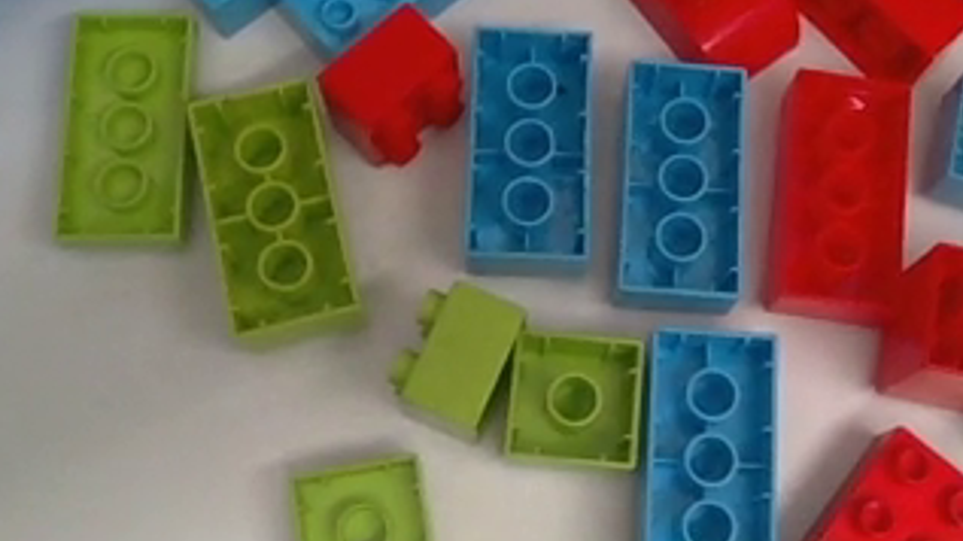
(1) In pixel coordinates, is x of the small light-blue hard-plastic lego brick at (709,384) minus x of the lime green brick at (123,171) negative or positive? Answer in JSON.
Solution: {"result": "positive"}
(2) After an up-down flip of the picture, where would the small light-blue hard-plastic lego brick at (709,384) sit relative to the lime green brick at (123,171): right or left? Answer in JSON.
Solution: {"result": "right"}
